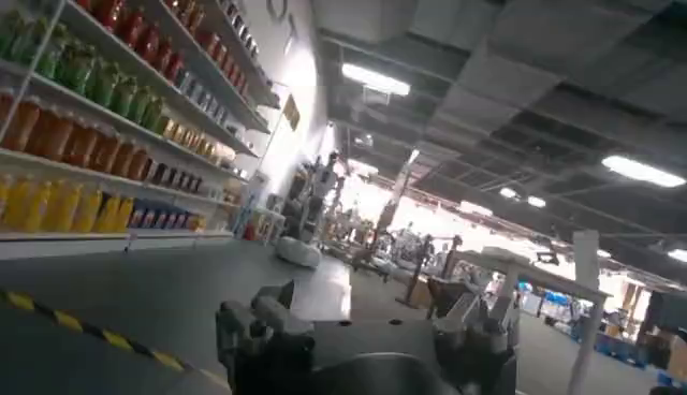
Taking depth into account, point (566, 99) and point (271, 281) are 4.35 metres apart.
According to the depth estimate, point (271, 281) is 3.07 metres from the camera.
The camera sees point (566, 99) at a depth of 4.61 metres.
